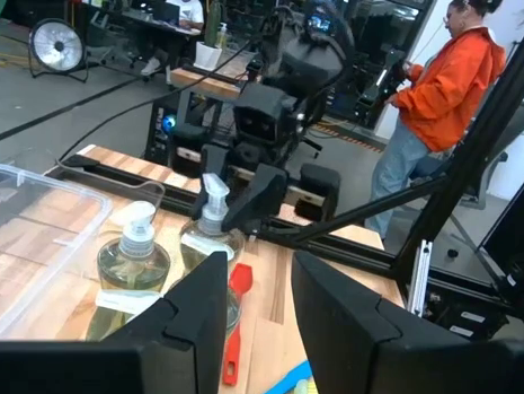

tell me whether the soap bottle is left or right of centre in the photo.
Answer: left
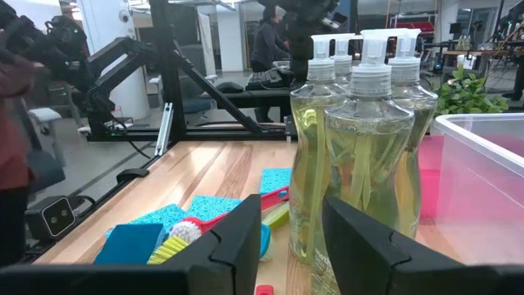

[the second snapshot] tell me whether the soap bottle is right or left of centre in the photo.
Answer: right
